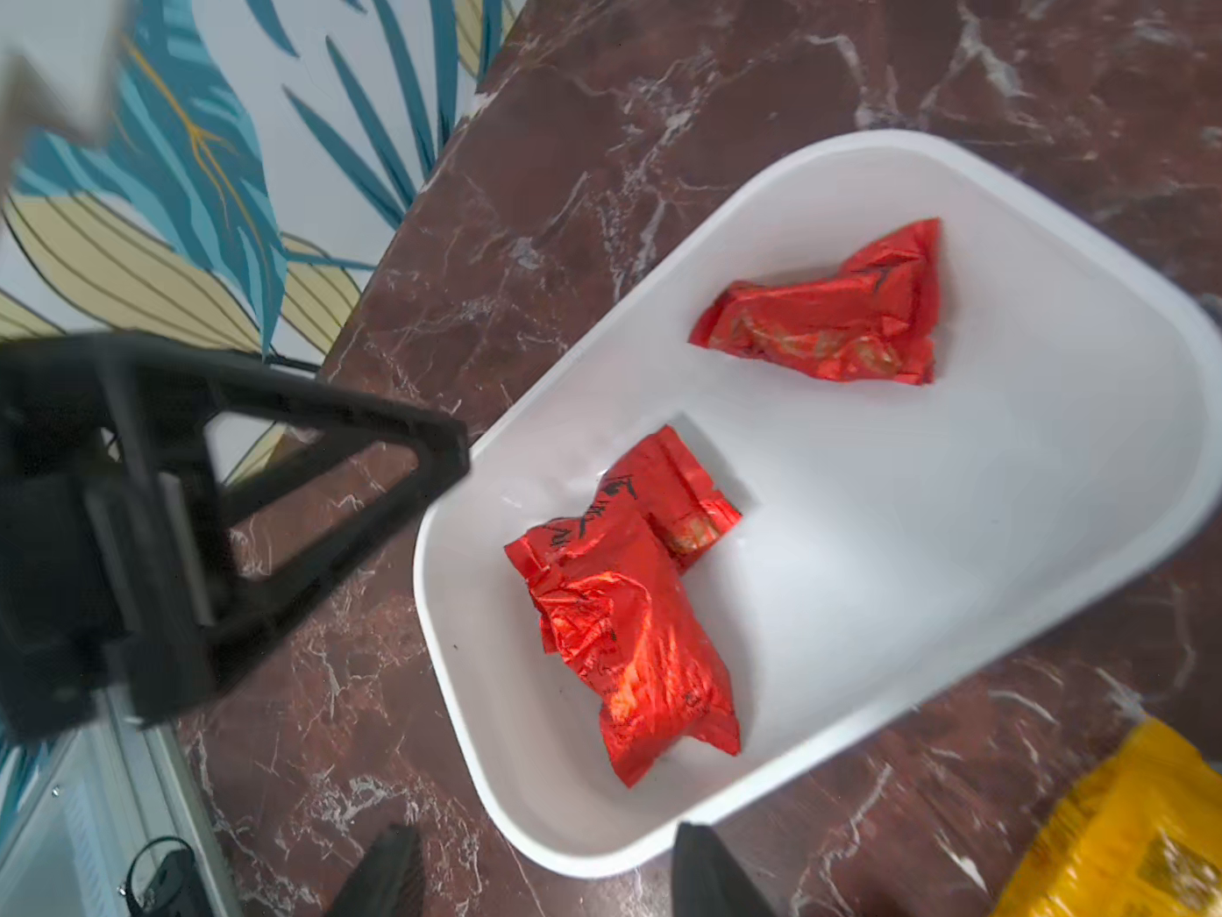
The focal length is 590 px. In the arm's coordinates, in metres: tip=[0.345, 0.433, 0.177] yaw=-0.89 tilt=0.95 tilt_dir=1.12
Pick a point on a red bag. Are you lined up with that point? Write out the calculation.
Red bag: pixel (846, 330)
Spot straight below the gripper: (761, 803)
Gap right in the image: about 0.058 m
Gap up in the image: about 0.156 m
Image right, in the arm's axes = (cos(yaw), sin(yaw)) = (cos(-0.89), sin(-0.89)) = (0.629, -0.777)
Image up, in the arm's axes = (-sin(yaw), cos(yaw)) = (0.777, 0.629)
Move = gap right * image right + gap up * image up = 0.058 * (0.629, -0.777) + 0.156 * (0.777, 0.629) = (0.158, 0.053) m
Goal = tip + move = (0.345, 0.433) + (0.158, 0.053) = (0.503, 0.486) m
Distance to move = sqrt(0.158^2 + 0.053^2) = 0.167 m
Lined up (within 0.02 m)? 0.167 >= 0.02, so no
